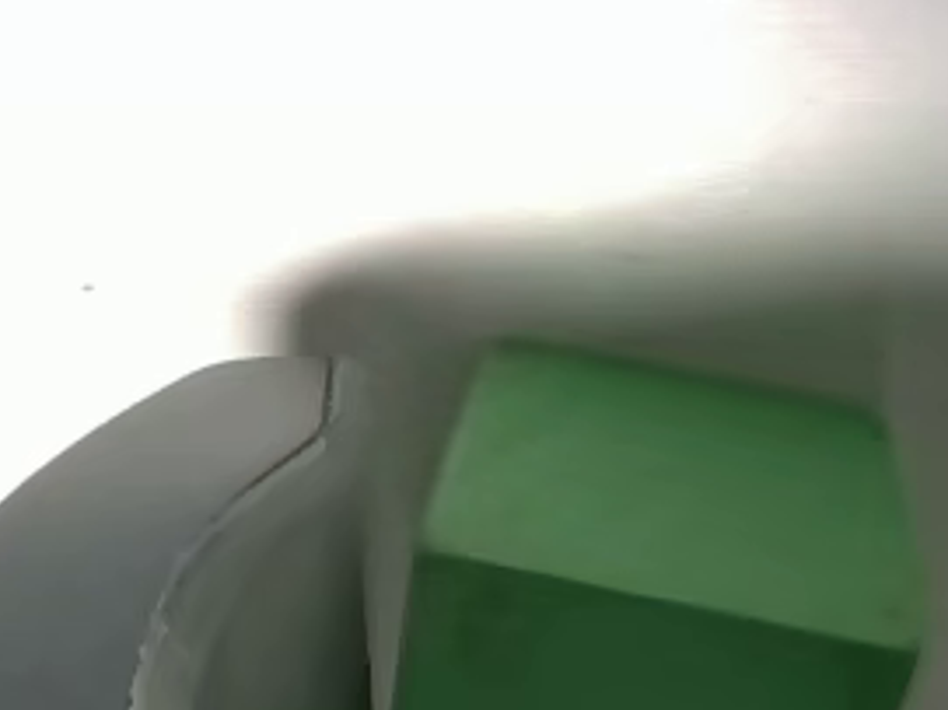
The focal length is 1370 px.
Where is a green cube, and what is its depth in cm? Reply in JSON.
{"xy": [662, 620], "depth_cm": 10.8}
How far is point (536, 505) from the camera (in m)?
0.116
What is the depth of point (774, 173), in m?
0.125
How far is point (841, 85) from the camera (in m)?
0.120
